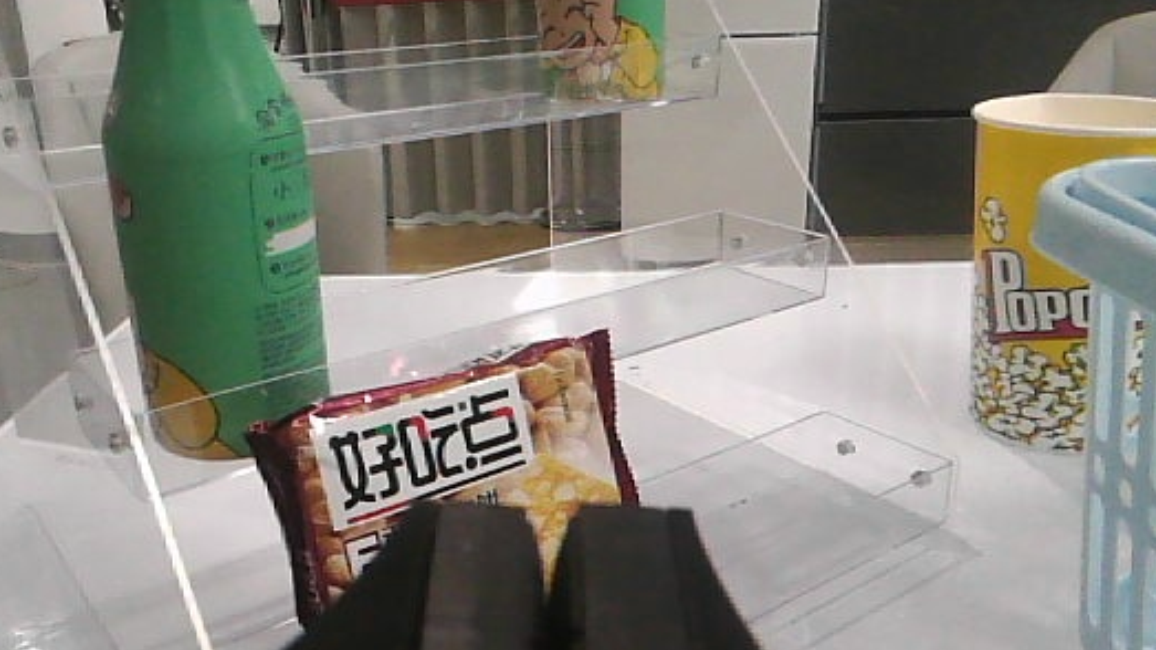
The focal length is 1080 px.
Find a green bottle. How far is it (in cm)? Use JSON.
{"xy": [208, 184], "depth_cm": 34.9}
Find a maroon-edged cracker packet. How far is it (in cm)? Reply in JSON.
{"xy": [445, 474], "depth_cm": 37.0}
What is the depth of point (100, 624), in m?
0.467
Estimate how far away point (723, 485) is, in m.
0.568
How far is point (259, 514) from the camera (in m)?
0.555
